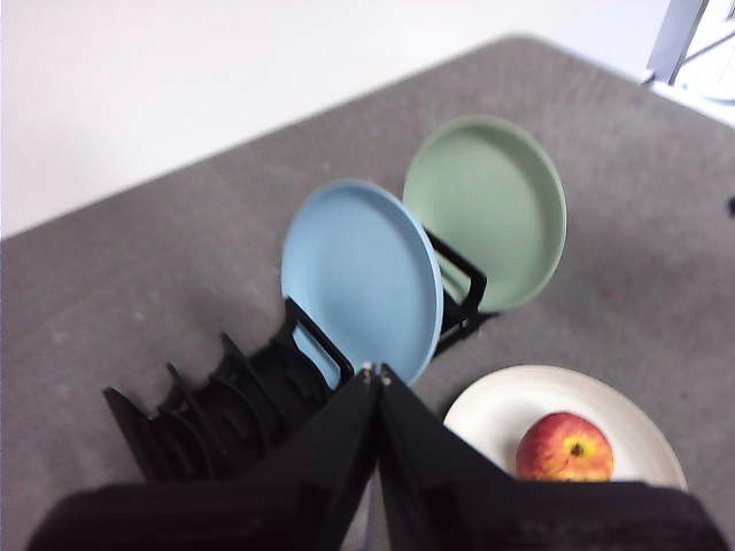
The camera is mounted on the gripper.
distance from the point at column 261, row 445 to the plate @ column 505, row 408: 23 cm
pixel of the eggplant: Not in the image
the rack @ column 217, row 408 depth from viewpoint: 49 cm
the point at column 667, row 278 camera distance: 62 cm
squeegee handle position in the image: No squeegee handle in this image
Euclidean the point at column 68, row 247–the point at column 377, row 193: 44 cm
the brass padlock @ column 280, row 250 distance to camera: No brass padlock in this image
